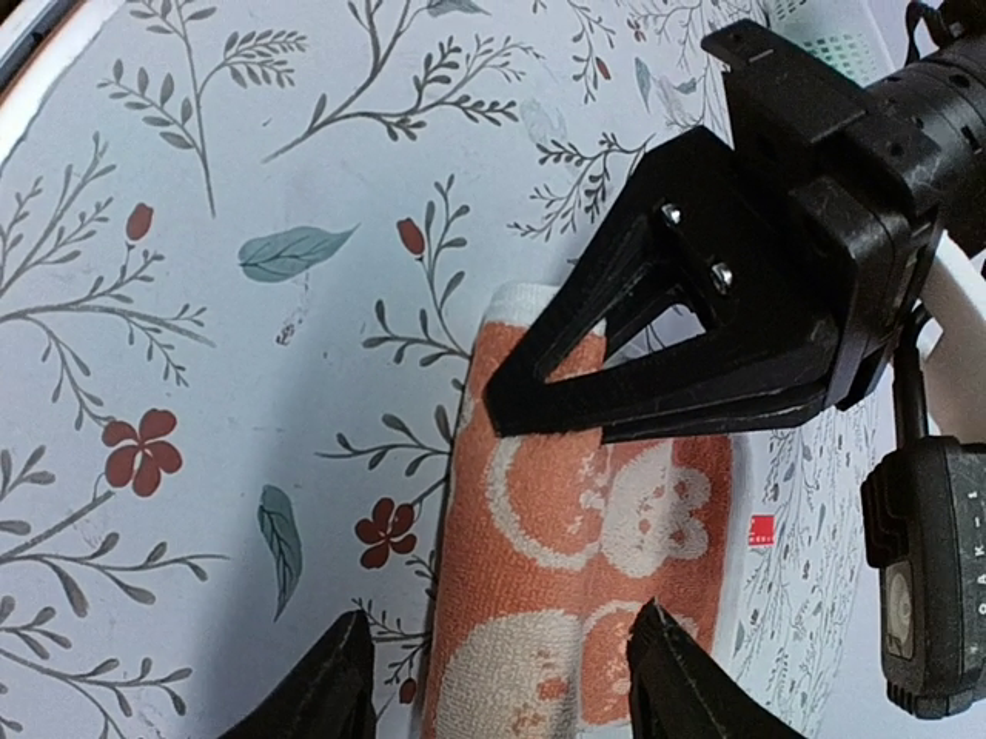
Seen from my wrist camera, is the towel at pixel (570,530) above or below my line, and how far? Give it in centimetres. Format: JSON Positive means up.
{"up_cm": 0.5}
Does reaching the towel mean moving the hand left or right? Format: JSON
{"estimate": "right"}
How far forward of the tool tip is the towel, along the tool axis? Give it in centimetres. Format: JSON
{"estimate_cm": 2.5}
